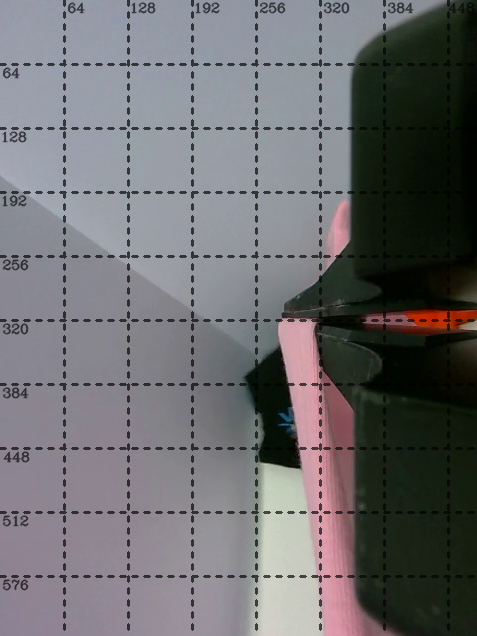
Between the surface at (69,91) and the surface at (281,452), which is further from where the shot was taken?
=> the surface at (281,452)
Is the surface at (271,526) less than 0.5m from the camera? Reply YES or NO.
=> NO
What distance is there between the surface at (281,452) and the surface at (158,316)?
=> 0.305m
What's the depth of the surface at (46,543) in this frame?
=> 0.406m
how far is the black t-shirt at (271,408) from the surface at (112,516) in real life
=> 0.288m
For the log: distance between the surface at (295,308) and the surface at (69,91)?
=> 0.422m
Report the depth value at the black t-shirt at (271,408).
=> 0.649m
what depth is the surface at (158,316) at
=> 0.649m
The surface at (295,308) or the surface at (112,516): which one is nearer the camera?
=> the surface at (295,308)
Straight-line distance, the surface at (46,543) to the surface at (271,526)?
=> 0.361m
